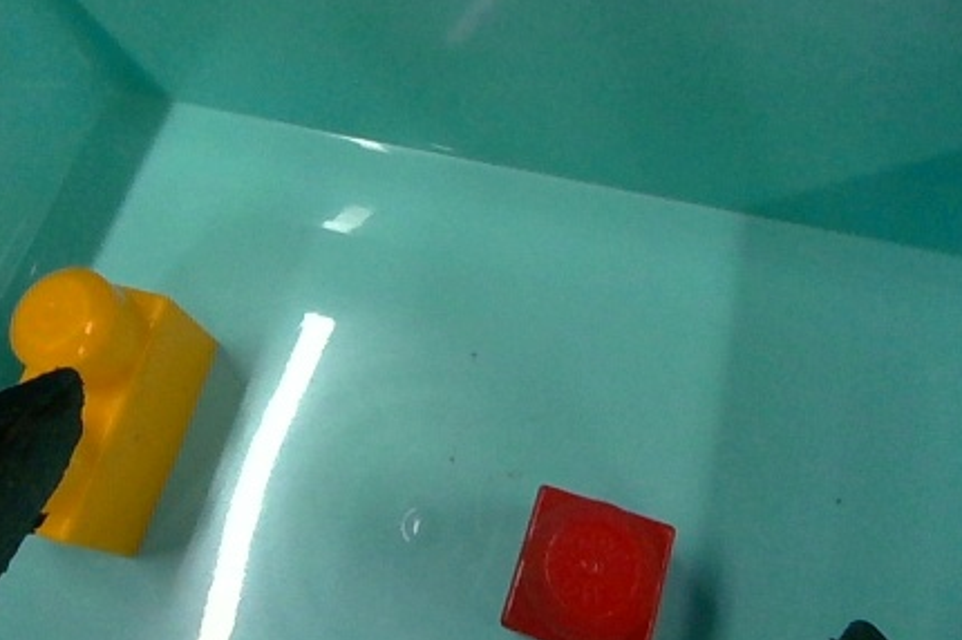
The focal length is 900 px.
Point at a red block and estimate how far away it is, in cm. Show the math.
Location: (593, 562)
Edge pixels: (520, 559), (660, 600)
Span in the image = sqrt((660 - 520)^2 + (600 - 559)^2) = 146 px
Actual span ≈ 3.0 cm
Distance from the camera = focal length * actual span / span in the image = 900 * 3.0 / 146 = 18.5 cm
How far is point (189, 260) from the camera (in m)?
0.27
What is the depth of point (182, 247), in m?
0.28
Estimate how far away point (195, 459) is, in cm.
24.7
